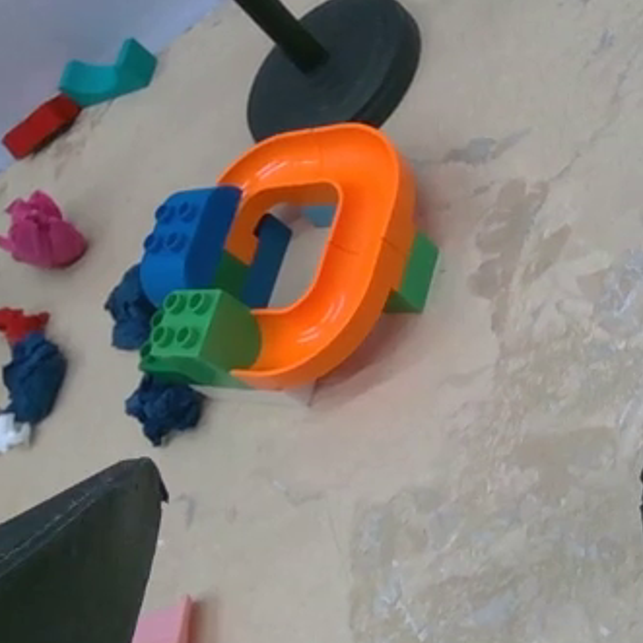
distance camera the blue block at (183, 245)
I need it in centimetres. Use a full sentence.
Relative to the camera, the blue block at (183, 245) sits at a depth of 38.7 cm.
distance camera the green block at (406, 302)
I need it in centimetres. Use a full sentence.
Relative to the camera, the green block at (406, 302) sits at a depth of 36.7 cm.
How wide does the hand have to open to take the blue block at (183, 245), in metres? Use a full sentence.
From the image, the width of the blue block at (183, 245) is estimated at 0.035 m.
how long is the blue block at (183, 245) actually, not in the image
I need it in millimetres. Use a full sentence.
From one end to the other, the blue block at (183, 245) is roughly 52 mm.
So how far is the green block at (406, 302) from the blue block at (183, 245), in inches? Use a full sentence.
As the crow flies, the green block at (406, 302) to the blue block at (183, 245) is 4.3 in.
